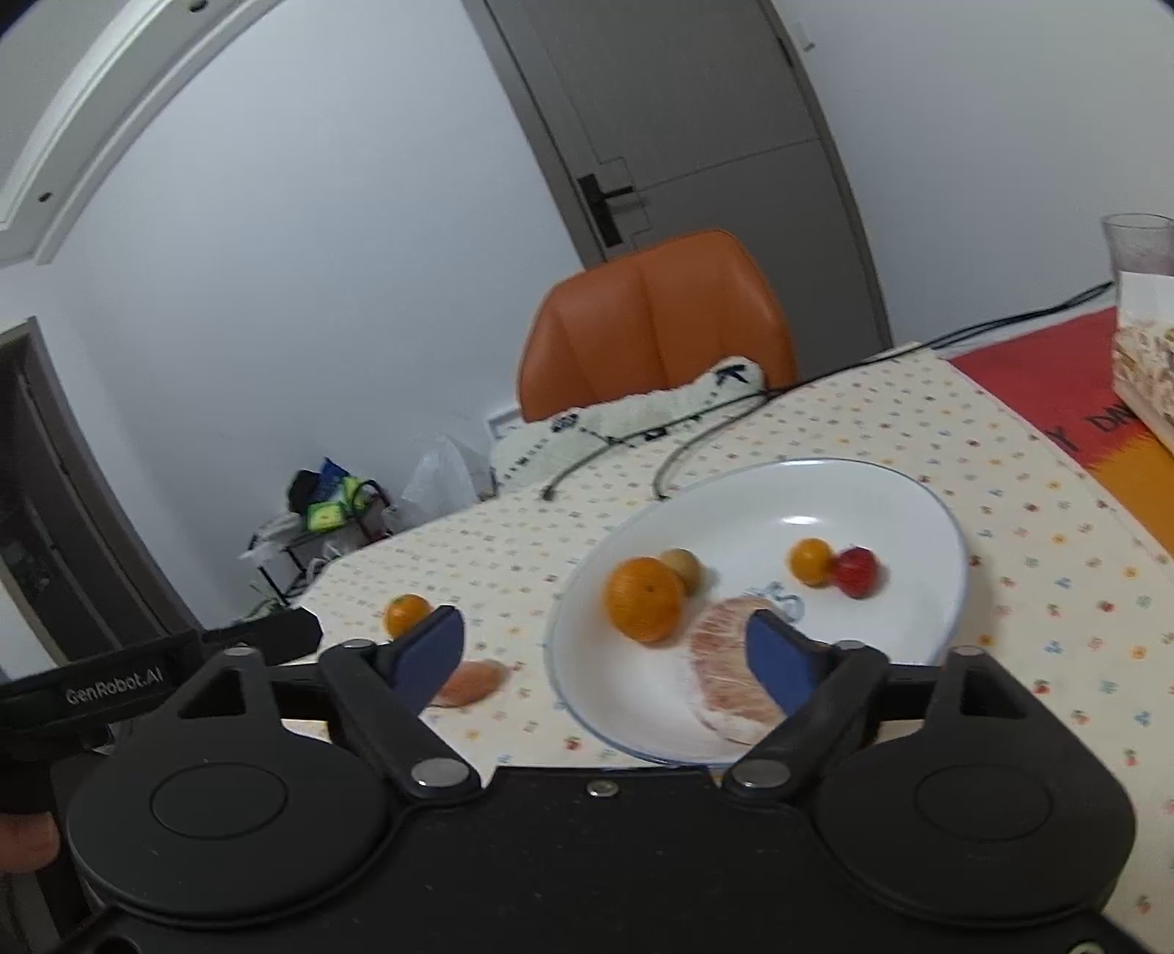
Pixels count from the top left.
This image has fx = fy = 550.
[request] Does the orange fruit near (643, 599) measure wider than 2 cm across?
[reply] yep
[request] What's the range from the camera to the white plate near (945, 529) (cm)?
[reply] approx. 21.2 cm
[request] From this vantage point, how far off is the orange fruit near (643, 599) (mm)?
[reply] approx. 265 mm
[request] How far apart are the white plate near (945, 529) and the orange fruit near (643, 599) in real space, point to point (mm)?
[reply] approx. 149 mm
